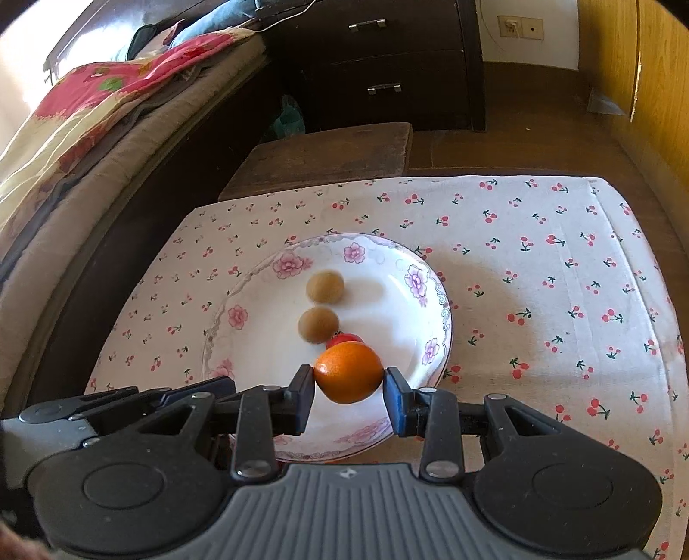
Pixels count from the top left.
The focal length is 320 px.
The 3D distance between the point at (142, 326) and the cherry-print cloth near (538, 302) comes to 398 mm.
Relative to the camera, the small orange near (349, 373) sits at a depth of 135 mm.
The Euclidean distance from the white floral plate near (267, 345) to the point at (209, 145) measures 485 mm.
Going straight from the point at (294, 414) to the small orange near (349, 373) covers 45 mm.
Seen from the camera, the point at (200, 50) lies further off than the white floral plate near (267, 345) by about 208 mm.
The point at (453, 126) and the point at (427, 369) are 853 mm apart.
The cherry-print cloth near (538, 302) appears at a camera distance of 215 mm.
